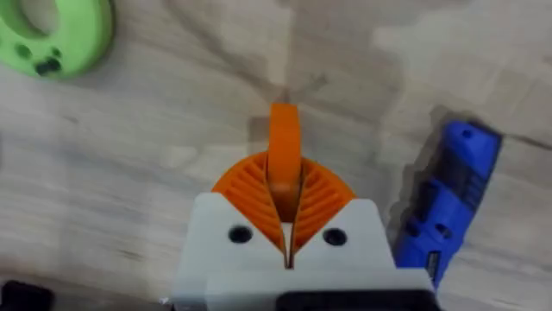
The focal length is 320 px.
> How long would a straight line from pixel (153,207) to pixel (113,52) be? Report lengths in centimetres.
14.3 cm
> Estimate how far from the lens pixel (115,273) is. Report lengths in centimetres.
About 33.1 cm.
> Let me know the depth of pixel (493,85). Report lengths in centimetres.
26.8 cm from the camera.
